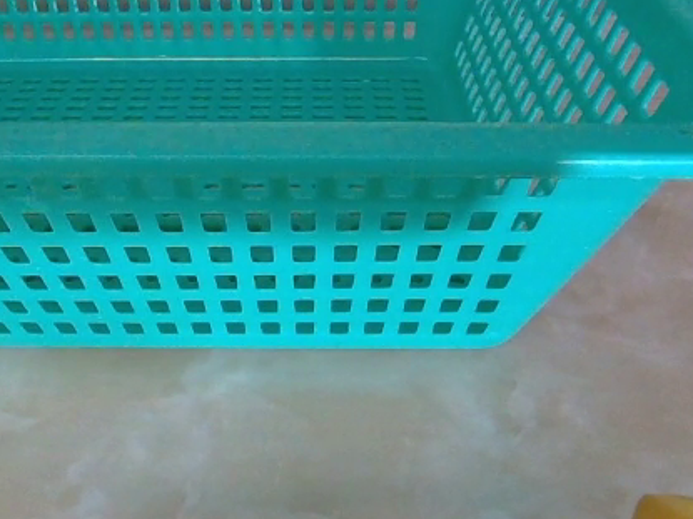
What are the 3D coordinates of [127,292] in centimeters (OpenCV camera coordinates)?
(-6.1, 0.9, 18.0)

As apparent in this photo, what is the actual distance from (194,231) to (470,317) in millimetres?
88

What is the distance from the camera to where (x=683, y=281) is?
0.253 m

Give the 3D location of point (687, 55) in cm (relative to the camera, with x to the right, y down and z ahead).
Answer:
(8.3, -5.0, 16.7)

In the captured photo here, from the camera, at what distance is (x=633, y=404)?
0.212 metres

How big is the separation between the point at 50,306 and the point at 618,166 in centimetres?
15.4

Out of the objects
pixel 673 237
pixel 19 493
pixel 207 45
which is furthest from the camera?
pixel 207 45

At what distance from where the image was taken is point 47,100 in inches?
12.38

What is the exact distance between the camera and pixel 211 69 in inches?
13.41

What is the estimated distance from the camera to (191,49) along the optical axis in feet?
1.124

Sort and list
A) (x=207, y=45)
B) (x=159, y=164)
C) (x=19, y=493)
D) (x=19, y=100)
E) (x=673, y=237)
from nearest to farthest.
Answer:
(x=159, y=164)
(x=19, y=493)
(x=673, y=237)
(x=19, y=100)
(x=207, y=45)

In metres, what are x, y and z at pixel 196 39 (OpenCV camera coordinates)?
(-0.078, -0.114, 0.340)

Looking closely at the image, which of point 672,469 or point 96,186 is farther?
point 672,469

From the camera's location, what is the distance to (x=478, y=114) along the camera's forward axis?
0.978ft

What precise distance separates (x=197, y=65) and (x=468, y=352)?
0.704 feet

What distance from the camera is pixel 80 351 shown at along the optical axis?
21.6 cm

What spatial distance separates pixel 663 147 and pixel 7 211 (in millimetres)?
138

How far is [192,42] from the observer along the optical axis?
0.341 metres

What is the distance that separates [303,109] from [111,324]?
161 millimetres

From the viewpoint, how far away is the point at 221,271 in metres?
0.171

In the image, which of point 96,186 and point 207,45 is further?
point 207,45

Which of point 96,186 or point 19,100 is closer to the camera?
point 96,186

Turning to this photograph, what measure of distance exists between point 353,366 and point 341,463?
0.036 m
